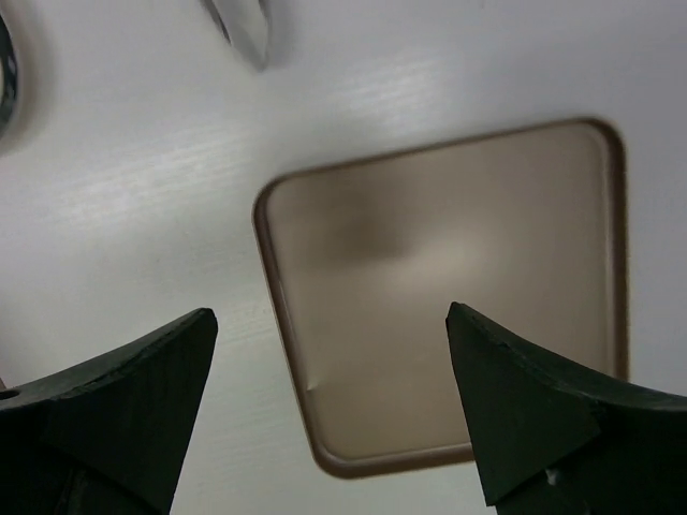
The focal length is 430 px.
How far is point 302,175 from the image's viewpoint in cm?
21.5

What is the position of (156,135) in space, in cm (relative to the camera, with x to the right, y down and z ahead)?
(-9.5, -6.3, 21.2)

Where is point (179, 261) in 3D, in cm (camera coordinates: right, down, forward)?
(-9.0, 0.0, 23.1)

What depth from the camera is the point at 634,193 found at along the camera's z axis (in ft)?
0.733

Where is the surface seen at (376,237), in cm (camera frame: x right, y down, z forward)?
(1.6, -1.2, 22.5)

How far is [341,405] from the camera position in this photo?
25.0 centimetres

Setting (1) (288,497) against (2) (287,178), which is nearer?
(2) (287,178)

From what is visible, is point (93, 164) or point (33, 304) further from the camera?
point (33, 304)

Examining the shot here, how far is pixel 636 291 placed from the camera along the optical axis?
237 millimetres

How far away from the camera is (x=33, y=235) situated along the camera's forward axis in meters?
0.225

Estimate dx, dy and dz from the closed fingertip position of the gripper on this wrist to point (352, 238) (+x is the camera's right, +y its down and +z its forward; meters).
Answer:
(0.009, -0.031, 0.075)

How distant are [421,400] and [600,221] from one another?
0.141 meters

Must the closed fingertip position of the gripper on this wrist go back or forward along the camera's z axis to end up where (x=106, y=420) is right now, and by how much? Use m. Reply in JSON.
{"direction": "back", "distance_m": 0.068}

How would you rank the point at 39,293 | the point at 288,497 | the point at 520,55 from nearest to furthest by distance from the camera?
the point at 520,55 < the point at 39,293 < the point at 288,497

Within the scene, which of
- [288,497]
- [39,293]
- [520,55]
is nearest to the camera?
[520,55]

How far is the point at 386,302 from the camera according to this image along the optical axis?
0.236m

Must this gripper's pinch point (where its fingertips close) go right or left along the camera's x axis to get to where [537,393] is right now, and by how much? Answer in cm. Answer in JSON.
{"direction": "right", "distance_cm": 4.2}

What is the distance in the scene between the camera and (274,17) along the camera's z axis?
0.198 metres

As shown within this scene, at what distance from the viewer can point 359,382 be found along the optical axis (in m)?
0.246

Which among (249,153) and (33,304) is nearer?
(249,153)

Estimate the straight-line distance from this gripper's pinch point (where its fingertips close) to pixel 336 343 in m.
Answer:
0.094

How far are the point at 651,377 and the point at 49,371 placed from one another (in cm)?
35.9

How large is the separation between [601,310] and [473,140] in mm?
124

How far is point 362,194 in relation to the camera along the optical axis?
218mm

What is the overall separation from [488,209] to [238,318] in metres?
0.149

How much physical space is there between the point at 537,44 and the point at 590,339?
164mm

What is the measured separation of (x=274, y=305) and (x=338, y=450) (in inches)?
4.07
